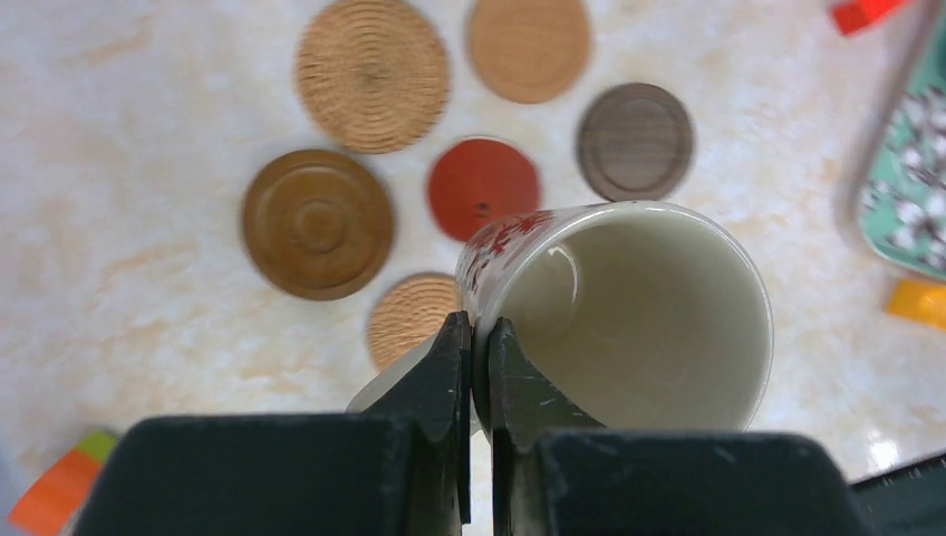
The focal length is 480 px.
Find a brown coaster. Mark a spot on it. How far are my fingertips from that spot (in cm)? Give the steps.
Where the fingertips would meet: at (480, 331), depth ≈ 14.9 cm
Brown coaster: at (373, 72), depth ≈ 33.9 cm
Forward = object depth − fingertip depth = 33.9 − 14.9 = 19.0 cm
Right of the fingertips ≈ -7.6 cm
Down from the fingertips ≈ -15.7 cm
Straight-line distance = √(forward² + right² + down²) = √(19.0² + (-7.6)² + (-15.7)²) = 25.8 cm
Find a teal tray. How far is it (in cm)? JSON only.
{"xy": [901, 214], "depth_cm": 38.5}
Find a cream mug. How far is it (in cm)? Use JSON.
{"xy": [621, 281], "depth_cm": 20.4}
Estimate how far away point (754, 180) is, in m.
0.38
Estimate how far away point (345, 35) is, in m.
0.33
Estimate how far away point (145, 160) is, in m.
0.34
